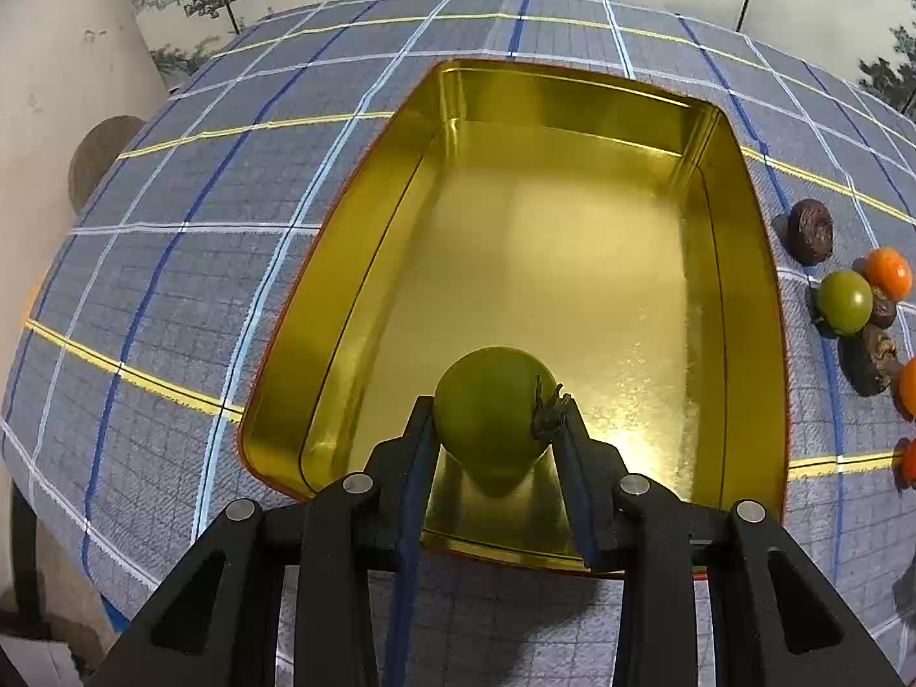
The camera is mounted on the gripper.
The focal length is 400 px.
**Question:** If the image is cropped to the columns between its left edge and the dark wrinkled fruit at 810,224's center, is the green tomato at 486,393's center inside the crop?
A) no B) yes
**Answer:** B

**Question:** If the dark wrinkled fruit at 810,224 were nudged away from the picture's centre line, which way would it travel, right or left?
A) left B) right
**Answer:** B

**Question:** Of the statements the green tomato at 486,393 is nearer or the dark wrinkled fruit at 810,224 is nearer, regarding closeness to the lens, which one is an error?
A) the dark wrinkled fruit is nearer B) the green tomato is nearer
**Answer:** A

